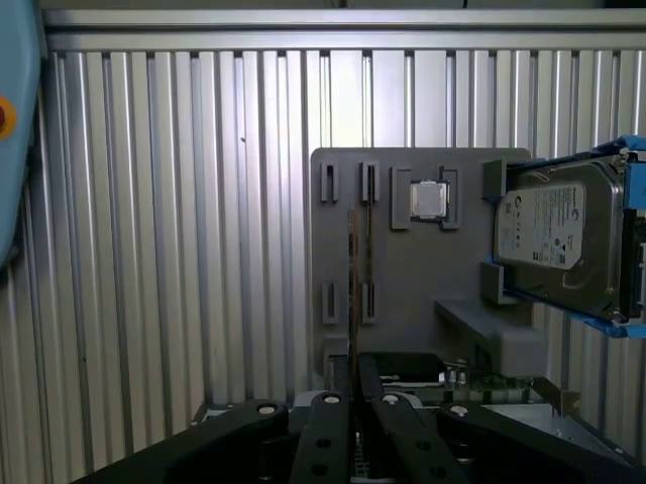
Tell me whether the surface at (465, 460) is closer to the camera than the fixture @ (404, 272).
Yep.

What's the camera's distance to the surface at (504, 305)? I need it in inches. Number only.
15.1

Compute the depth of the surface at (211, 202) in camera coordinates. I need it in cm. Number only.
37.2

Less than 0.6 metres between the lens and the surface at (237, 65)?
Yep.

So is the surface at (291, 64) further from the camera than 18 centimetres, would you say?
Yep.

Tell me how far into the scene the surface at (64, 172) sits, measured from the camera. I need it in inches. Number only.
14.4

